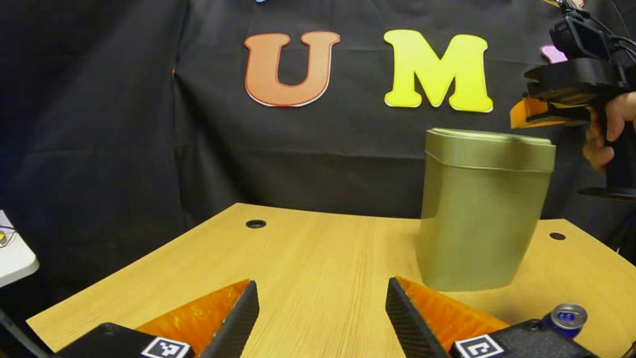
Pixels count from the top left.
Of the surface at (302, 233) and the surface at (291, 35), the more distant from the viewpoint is the surface at (291, 35).
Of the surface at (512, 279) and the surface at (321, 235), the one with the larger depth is the surface at (321, 235).
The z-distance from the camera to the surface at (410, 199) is 80.9 cm.
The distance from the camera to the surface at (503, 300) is 33.4 cm.
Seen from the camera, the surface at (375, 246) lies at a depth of 58.4 cm.
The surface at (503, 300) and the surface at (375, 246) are 31.5 cm apart.
